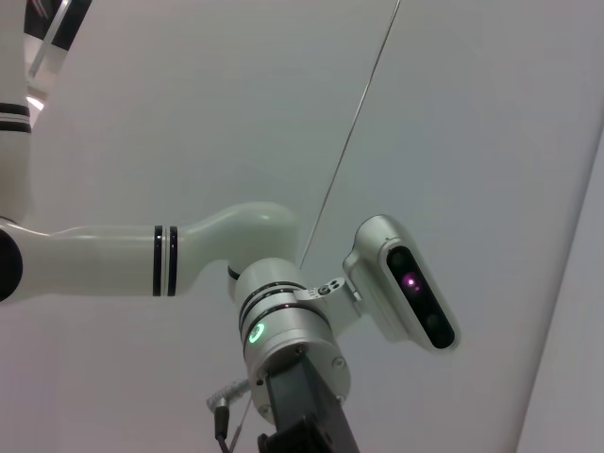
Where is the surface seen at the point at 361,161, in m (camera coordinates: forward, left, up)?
(0.834, -0.078, 0.097)

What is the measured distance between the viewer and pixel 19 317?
0.74 meters

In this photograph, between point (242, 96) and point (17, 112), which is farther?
point (242, 96)

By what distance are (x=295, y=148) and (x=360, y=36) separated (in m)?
0.20

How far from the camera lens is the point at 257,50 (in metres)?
0.82

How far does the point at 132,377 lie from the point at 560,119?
2.448 ft

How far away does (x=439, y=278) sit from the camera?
0.85m

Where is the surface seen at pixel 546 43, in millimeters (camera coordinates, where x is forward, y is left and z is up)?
(913, -378, 292)

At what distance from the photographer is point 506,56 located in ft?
2.94

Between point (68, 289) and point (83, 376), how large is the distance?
370 millimetres

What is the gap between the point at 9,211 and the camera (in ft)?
1.40

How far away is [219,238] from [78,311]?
14.57 inches

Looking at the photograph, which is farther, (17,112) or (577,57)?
(577,57)

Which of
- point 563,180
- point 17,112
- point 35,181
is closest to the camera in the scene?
point 17,112

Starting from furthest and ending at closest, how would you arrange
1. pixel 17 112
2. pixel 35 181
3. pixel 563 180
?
pixel 563 180 > pixel 35 181 > pixel 17 112

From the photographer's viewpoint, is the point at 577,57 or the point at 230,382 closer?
the point at 230,382

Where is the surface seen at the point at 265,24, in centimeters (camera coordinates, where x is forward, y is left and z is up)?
(82.1, 6.1, 29.2)

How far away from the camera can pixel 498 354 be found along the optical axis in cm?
86.7

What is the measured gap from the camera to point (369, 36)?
0.85 meters

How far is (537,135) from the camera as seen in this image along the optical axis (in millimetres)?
902

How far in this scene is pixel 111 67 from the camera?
0.78 metres

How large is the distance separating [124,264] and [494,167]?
628 millimetres

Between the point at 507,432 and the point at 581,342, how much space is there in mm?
179
